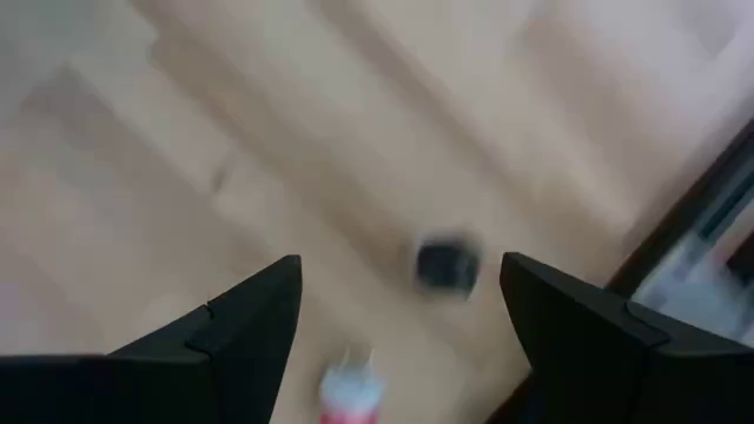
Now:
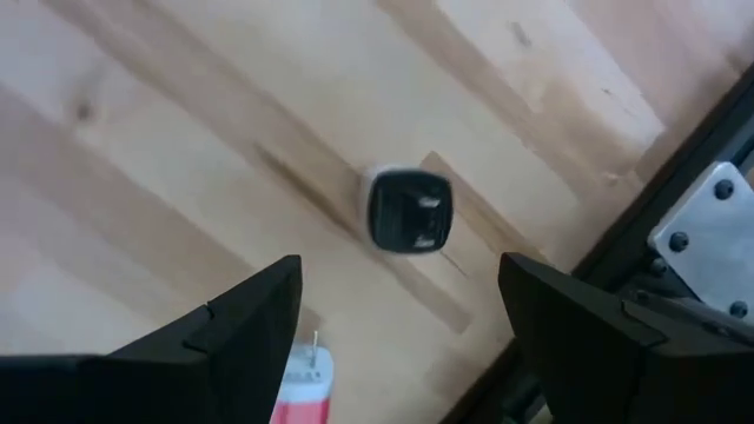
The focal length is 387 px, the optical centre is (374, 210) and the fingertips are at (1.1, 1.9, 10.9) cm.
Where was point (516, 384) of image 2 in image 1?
[528, 416]
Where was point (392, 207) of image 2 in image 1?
[434, 263]
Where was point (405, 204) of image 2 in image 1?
[444, 261]
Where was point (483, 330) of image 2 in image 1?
[500, 369]
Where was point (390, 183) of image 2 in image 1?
[433, 249]
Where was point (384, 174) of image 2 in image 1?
[429, 244]
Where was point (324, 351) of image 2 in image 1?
[372, 375]
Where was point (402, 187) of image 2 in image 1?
[442, 252]
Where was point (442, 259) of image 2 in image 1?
[468, 308]
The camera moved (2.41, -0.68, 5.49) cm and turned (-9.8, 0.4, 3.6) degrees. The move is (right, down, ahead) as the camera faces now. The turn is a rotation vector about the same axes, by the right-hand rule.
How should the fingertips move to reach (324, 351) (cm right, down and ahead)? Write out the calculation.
Same point in image 1: (372, 375)
Lens distortion: small
Without the rotation = (372, 375) rotated by (9.8, -0.4, -3.6) degrees = (377, 301)
Parallax in x = 377 - 324 = 53 px
Pixels from centre = 377 - 374 = 3 px
Depth = (focal length * move right - pixels from centre * move ahead) / parallax = (387 * 2.41 - 3 * 5.49) / 53 = (932.67 - 16.47) / 53 = 916.2 / 53 = 17.3 cm
Right of the camera = (x - centre x) * depth / focal length = (324 - 374) * 17.3 / 387 = -2.2 cm
Down from the camera = (y - centre y) * depth / focal length = (351 - 210) * 17.3 / 387 = 6.3 cm
From the fingertips = (right, down, depth) - fingertips = (-2.2, 6.3, 17.3) - (1.1, 1.9, 10.9) = (-3.3, 4.4, 6.4) cm
Would the fingertips close on that exact spot? no
